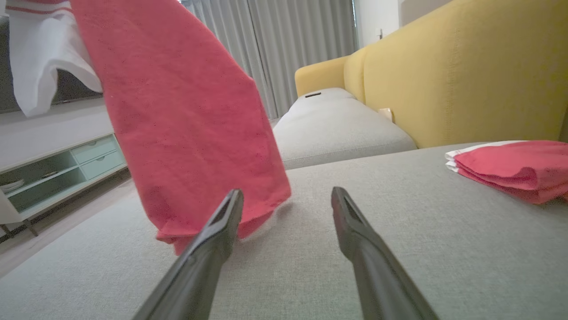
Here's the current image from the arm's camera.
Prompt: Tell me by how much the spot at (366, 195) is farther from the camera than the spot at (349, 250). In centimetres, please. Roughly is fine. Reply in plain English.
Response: The additional distance from the camera to the spot at (366, 195), beyond the spot at (349, 250), is 25 centimeters.

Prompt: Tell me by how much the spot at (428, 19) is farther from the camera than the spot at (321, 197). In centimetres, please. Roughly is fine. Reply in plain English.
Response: The additional distance from the camera to the spot at (428, 19), beyond the spot at (321, 197), is 26 centimeters.

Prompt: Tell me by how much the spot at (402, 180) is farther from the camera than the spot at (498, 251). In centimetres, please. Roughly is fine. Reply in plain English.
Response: The additional distance from the camera to the spot at (402, 180), beyond the spot at (498, 251), is 15 centimeters.

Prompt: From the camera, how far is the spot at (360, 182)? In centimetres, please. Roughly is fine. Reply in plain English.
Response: From the lens, the spot at (360, 182) is about 37 centimeters away.

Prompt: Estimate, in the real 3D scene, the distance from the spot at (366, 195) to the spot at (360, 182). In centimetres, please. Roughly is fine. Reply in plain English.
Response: A string stretched from the spot at (366, 195) to the spot at (360, 182) would measure 5 centimeters.

